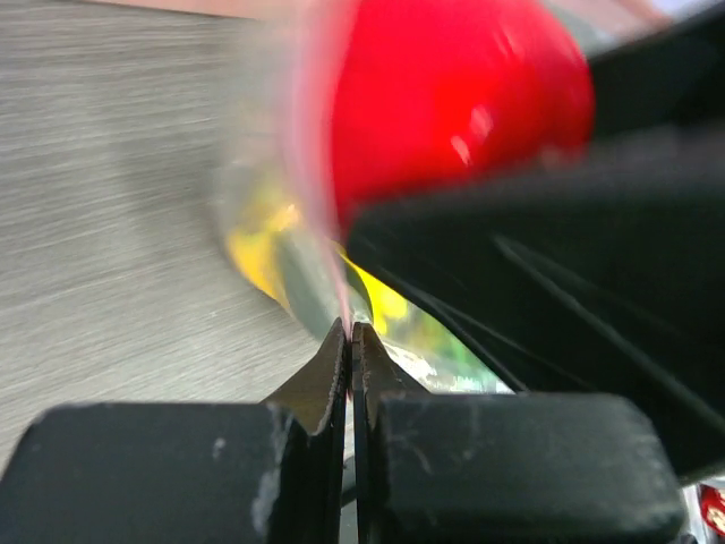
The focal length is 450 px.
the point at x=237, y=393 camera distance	37.8cm
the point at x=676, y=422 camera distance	7.4cm
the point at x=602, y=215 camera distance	6.6cm
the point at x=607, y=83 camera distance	13.3cm
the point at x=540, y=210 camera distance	7.1cm
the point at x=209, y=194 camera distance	36.8cm
